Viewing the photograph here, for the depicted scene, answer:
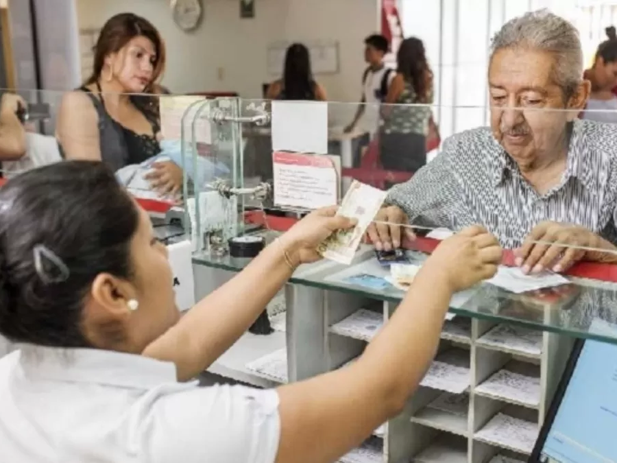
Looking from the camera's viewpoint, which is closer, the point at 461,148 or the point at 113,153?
the point at 461,148

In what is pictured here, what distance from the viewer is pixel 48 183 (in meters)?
0.89

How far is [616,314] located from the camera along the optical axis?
0.97m

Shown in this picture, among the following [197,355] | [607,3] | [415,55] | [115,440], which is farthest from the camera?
[415,55]

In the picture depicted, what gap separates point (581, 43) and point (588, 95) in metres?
0.11

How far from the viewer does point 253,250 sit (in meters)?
1.31

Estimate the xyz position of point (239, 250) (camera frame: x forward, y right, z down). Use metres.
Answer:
(1.32, -0.12, 0.03)

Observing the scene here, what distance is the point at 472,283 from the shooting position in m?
0.99

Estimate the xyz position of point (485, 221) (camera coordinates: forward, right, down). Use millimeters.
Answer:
(1411, 328, -19)

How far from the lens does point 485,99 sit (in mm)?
1719

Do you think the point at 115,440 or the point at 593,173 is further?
the point at 593,173

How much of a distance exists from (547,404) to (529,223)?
0.33 metres

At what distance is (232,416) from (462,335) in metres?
0.48

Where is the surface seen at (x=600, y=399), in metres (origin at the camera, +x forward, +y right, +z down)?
(1.09, 0.42, 0.24)

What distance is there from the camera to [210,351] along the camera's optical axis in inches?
46.4

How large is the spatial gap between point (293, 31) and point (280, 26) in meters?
0.16

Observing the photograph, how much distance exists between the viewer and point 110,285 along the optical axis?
876mm

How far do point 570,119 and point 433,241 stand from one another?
0.29m

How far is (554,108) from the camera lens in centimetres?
140

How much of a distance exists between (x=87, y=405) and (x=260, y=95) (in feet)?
18.5

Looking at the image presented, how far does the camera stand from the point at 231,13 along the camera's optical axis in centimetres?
652

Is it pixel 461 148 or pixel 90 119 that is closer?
pixel 461 148

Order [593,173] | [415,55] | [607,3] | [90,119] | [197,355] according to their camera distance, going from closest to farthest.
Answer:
[197,355] < [593,173] < [90,119] < [607,3] < [415,55]
